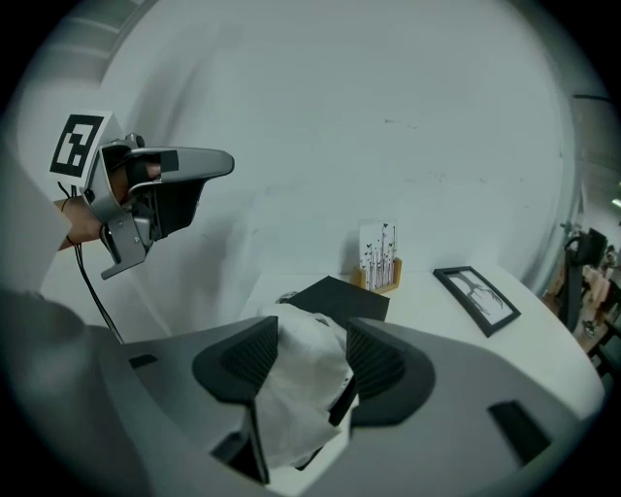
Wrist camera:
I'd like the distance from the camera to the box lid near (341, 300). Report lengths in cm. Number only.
19.2
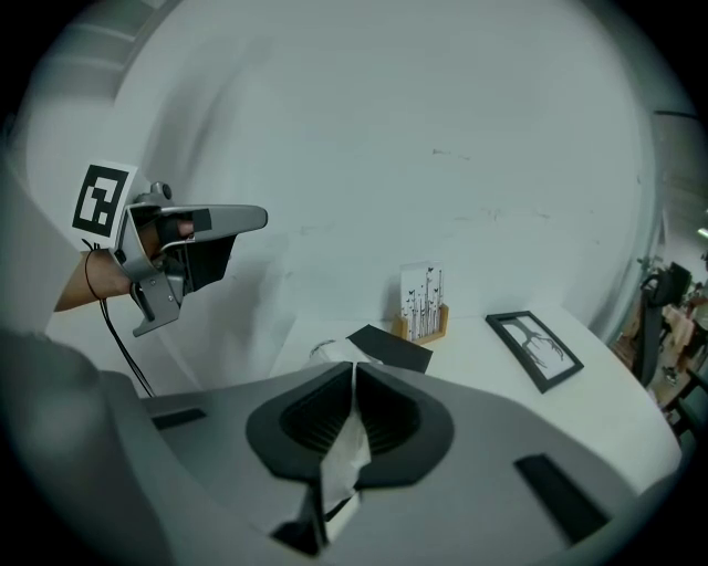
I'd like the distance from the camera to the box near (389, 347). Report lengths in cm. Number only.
21.7
